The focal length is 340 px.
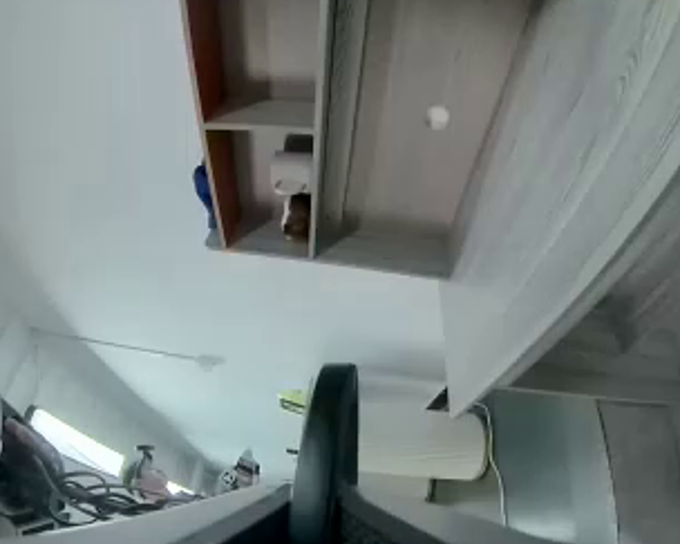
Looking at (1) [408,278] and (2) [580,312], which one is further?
(1) [408,278]

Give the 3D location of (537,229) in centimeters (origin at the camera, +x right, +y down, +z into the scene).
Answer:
(29.5, -7.0, 47.6)

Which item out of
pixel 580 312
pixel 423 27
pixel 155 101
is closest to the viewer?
pixel 580 312

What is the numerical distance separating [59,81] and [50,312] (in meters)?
1.314

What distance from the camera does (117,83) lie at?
656 millimetres

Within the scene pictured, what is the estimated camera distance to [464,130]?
690mm

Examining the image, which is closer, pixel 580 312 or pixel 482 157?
pixel 580 312

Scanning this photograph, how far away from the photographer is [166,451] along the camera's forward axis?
2796 millimetres

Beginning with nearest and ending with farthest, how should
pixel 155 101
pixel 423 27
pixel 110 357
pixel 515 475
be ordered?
1. pixel 423 27
2. pixel 155 101
3. pixel 515 475
4. pixel 110 357

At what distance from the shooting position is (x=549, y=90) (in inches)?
17.95

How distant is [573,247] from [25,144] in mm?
1314

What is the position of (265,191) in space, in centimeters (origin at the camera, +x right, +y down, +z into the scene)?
(-18.7, -20.6, 84.6)

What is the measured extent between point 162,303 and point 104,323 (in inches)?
18.89

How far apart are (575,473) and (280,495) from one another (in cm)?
101.6

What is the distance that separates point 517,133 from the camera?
55.3 cm

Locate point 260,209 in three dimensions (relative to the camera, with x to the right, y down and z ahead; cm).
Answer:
(-20.8, -16.8, 88.4)

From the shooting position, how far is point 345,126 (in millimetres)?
706

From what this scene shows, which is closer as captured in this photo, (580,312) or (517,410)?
(580,312)

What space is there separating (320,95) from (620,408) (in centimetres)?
97.0

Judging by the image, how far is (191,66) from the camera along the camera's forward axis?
51.4cm

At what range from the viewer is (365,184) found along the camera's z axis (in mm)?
820

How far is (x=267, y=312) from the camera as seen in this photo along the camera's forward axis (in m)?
1.223

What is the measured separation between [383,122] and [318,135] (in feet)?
0.621
